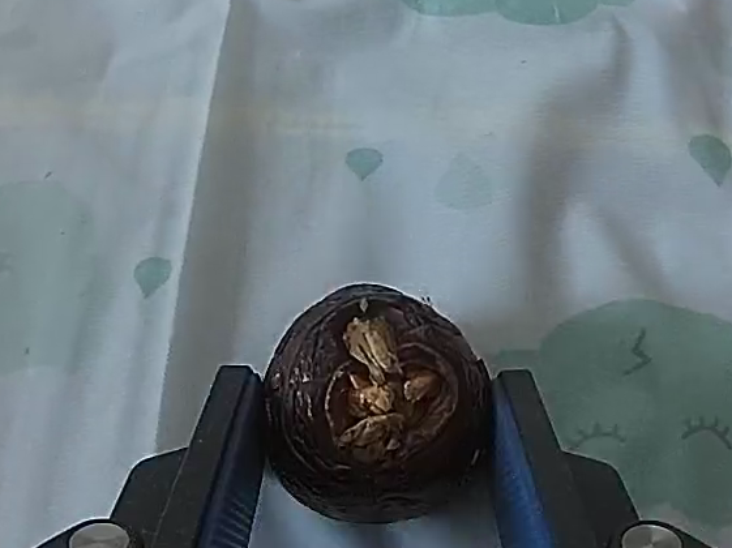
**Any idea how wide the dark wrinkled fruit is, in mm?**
33 mm

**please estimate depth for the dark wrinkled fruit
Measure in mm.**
109 mm

